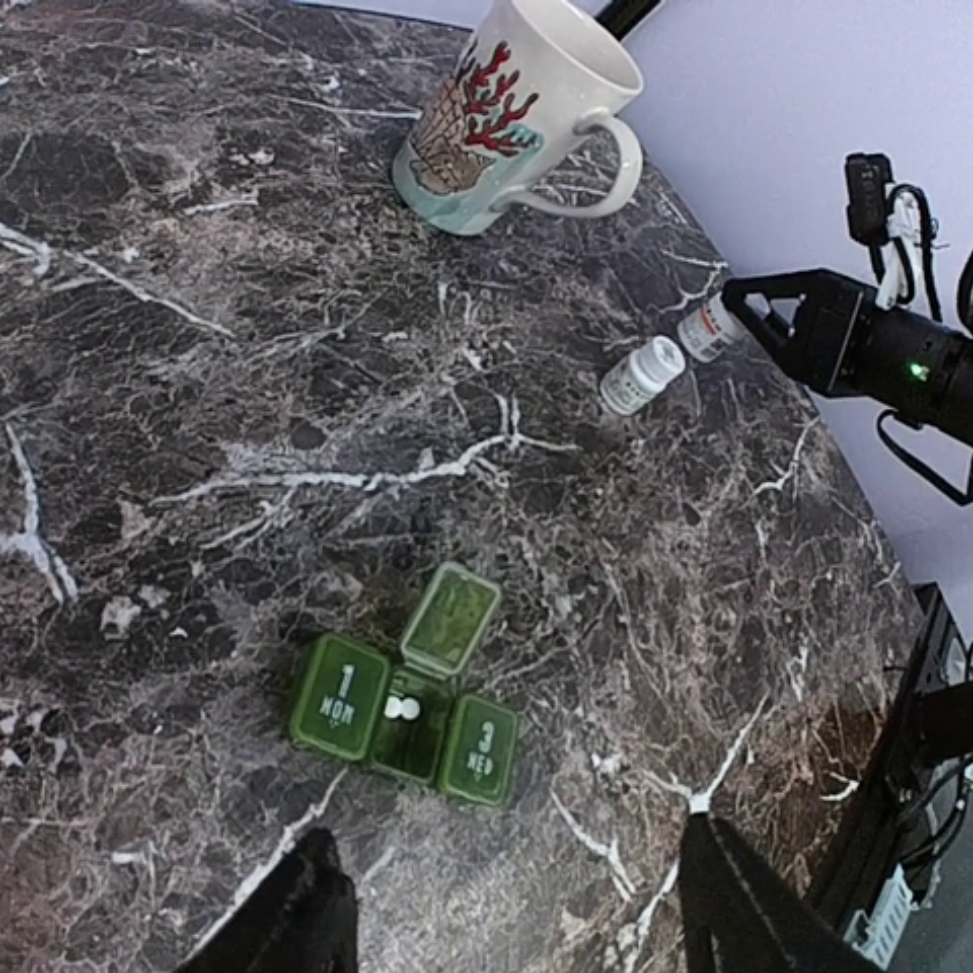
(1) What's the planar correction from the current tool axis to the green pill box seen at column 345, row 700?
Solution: left by 5.7 cm, down by 7.0 cm
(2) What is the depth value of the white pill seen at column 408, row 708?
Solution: approximately 25.9 cm
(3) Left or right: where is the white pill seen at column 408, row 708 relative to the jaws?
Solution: left
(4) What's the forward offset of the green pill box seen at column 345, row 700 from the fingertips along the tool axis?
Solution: approximately 11.4 cm
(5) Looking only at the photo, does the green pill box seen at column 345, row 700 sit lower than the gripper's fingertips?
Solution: no
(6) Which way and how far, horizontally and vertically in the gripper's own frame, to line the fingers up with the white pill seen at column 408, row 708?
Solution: left by 4.0 cm, down by 9.6 cm
